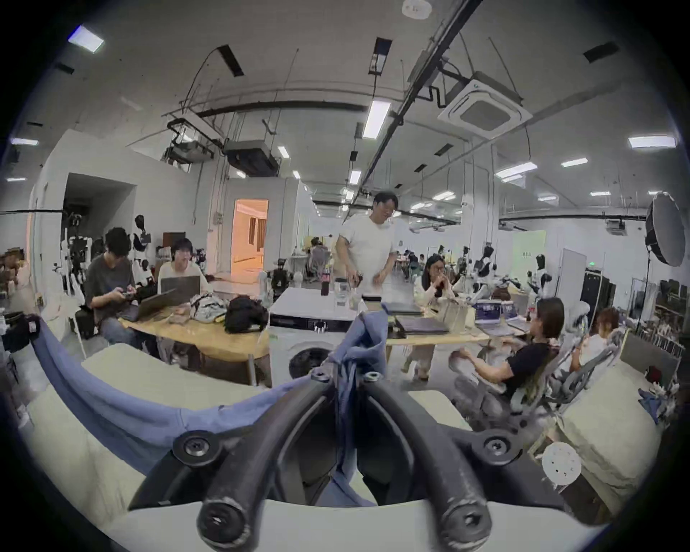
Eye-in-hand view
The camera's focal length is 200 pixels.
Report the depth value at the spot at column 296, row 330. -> about 1094 millimetres
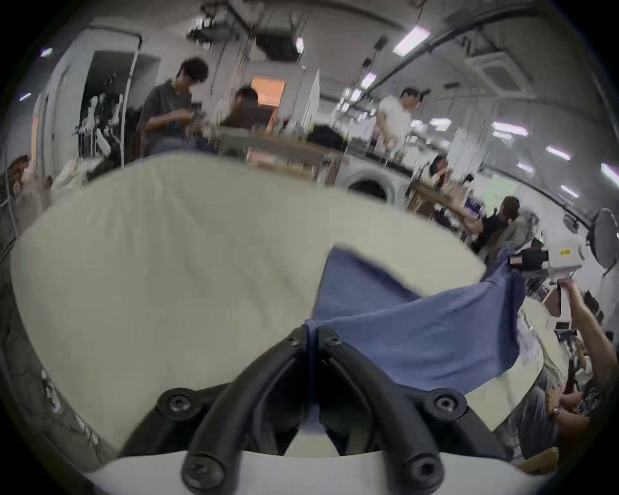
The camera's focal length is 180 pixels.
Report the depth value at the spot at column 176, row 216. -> about 368 millimetres
